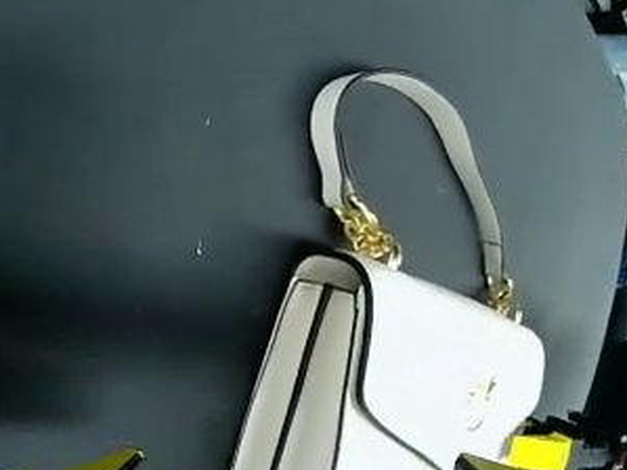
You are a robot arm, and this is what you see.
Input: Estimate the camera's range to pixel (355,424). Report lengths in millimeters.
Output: 150 millimeters
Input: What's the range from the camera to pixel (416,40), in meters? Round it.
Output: 0.23 meters
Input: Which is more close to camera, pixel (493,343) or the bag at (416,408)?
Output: The bag at (416,408)
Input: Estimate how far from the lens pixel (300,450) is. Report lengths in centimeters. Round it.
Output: 17 centimeters
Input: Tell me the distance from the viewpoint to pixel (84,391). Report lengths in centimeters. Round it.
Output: 14 centimeters
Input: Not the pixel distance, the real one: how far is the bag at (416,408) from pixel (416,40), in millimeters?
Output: 191 millimeters
